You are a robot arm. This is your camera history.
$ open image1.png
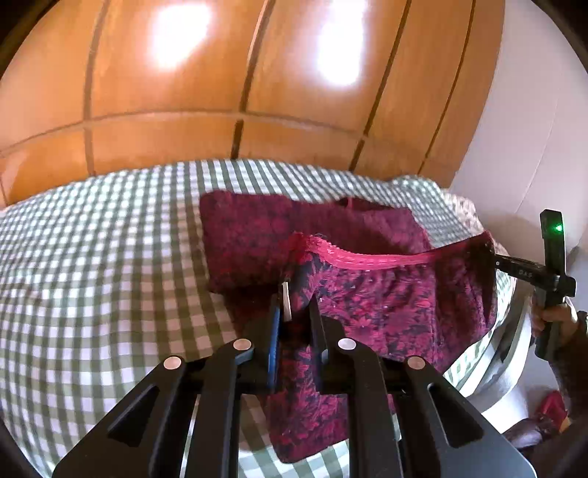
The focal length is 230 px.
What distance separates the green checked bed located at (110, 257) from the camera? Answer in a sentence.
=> The depth is 24.9 cm.
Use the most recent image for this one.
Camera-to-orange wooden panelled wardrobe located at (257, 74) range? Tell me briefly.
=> Estimated at 39.7 cm.
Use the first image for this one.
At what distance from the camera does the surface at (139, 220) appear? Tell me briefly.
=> Somewhere near 31.6 cm.
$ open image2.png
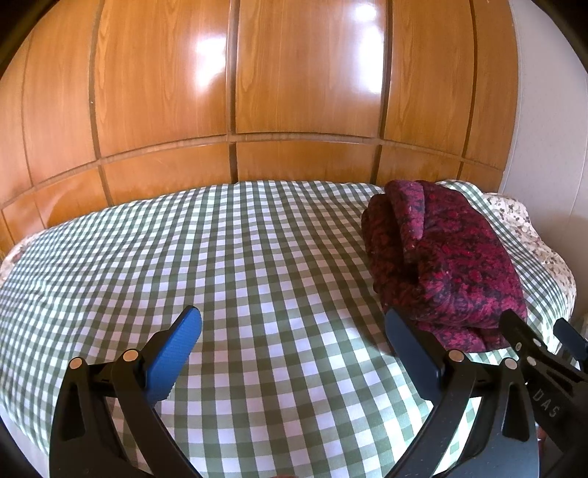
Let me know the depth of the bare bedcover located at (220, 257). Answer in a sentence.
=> That's 32.8 cm.
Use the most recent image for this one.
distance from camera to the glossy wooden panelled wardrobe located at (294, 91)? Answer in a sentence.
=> The glossy wooden panelled wardrobe located at (294, 91) sits about 44.1 cm away.
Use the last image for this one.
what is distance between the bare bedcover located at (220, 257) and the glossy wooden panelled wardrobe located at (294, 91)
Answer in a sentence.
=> It comes to 40.5 cm.
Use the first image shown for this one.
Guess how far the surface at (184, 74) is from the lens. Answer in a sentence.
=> I'd say 32.6 cm.
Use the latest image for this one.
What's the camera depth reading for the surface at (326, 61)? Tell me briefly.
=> Approximately 40.0 cm.
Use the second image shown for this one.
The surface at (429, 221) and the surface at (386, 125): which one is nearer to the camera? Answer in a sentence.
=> The surface at (429, 221) is in front.
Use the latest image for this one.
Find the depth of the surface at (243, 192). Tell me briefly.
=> Somewhere near 48.8 cm.
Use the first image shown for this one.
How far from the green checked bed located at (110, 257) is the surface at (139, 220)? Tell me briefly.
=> roughly 9.0 cm
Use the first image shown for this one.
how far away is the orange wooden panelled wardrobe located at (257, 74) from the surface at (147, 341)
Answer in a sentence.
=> It comes to 52.9 cm.
